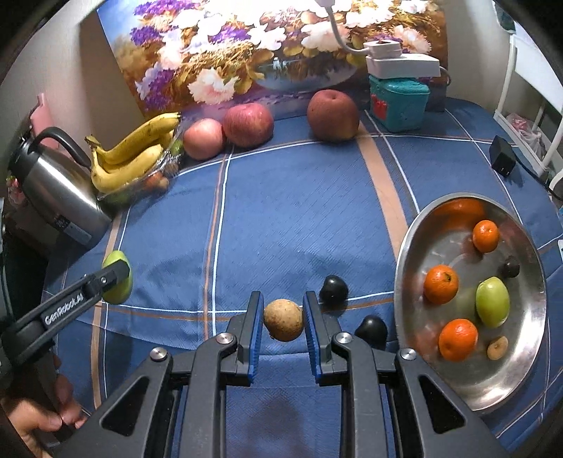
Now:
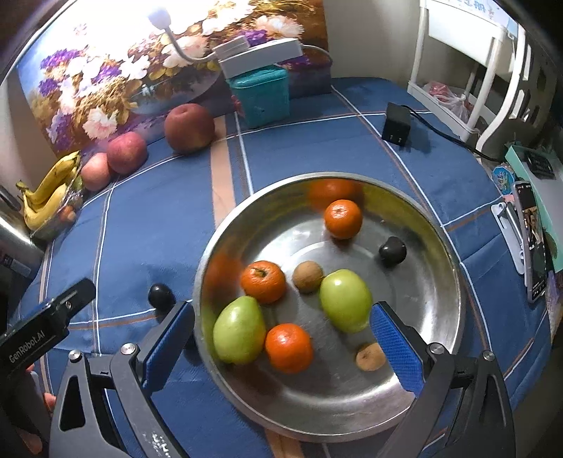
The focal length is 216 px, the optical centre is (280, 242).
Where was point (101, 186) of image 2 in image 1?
[208, 155]
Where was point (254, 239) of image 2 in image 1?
[427, 241]
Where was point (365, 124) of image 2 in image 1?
[478, 150]
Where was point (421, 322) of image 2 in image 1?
[520, 325]
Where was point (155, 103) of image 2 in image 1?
[285, 80]
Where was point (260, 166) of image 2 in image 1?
[413, 172]
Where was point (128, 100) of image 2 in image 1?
[254, 70]
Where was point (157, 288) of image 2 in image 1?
[332, 280]
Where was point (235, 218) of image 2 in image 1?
[421, 222]
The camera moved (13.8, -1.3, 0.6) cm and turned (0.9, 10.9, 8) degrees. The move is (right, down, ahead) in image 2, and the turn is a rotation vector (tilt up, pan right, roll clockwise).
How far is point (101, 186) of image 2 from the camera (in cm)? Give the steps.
Match in image 1: (208, 155)
Lens distortion: too large to triangulate
Depth by eye: about 28.5 cm
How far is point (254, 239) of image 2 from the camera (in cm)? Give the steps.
Match in image 1: (427, 241)
Lens distortion: too large to triangulate
Depth by eye: about 20.7 cm
